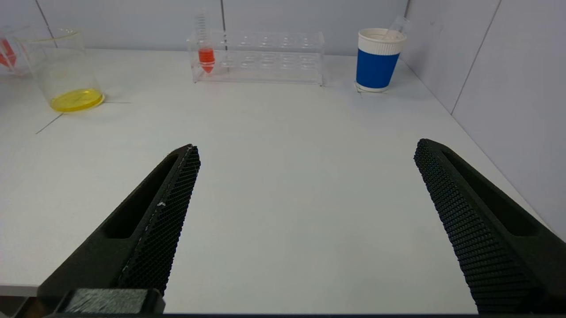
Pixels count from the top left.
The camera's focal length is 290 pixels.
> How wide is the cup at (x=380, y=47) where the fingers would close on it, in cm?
6 cm
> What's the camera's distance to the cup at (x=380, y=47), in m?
0.45 m
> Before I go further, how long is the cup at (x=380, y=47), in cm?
11 cm
